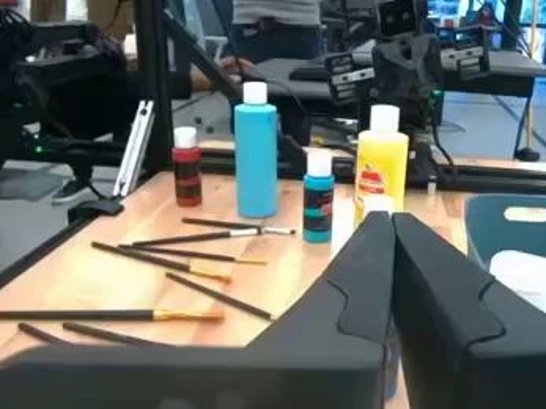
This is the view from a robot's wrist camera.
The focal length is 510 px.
> Need the closer of pixel (30, 134) and pixel (167, 327) to the camera.
pixel (167, 327)
> Taking depth into account, what's the distance between pixel (527, 95) and pixel (364, 68)? [mm]
640 mm
> Quick one: depth of pixel (364, 68)? [mm]
570 mm
> From where this photo was taken, how far away is pixel (527, 95)? [mm]
1023 mm
